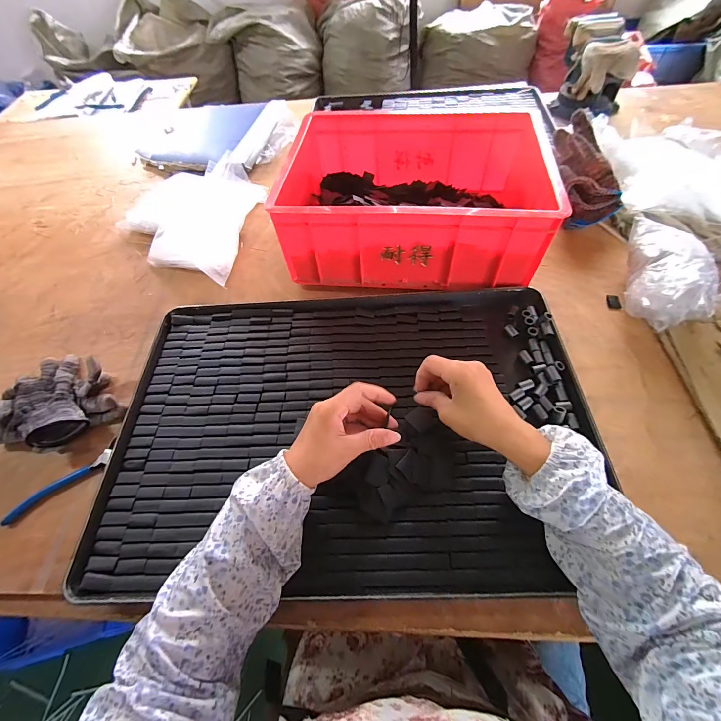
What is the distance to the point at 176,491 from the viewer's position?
408 millimetres

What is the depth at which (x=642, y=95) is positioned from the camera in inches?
37.56

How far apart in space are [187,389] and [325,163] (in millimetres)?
503

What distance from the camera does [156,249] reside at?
635 mm

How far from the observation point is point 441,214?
452 millimetres

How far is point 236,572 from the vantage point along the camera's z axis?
30.8 centimetres

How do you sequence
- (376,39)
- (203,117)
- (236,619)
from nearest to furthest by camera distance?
(236,619), (203,117), (376,39)

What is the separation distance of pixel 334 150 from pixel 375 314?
365 millimetres

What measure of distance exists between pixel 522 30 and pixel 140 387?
2370 mm

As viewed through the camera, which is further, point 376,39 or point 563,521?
point 376,39

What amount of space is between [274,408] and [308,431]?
0.411 ft

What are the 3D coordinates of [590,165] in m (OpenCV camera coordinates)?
(0.394, -0.334, 0.585)

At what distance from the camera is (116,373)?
515 mm

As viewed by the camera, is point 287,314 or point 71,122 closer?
point 287,314

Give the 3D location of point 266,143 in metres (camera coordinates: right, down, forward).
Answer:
(-0.228, -0.526, 0.826)

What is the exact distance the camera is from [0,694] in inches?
34.42

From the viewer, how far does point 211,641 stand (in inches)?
11.40

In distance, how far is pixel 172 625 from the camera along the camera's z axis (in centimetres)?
28.8

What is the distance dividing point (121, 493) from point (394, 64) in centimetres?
238.0

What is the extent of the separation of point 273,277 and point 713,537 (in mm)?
677

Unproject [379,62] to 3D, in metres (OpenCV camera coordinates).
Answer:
(0.104, -1.620, 1.857)

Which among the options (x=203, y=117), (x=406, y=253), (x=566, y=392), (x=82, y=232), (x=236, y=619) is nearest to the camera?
(x=236, y=619)

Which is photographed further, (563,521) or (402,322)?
(402,322)
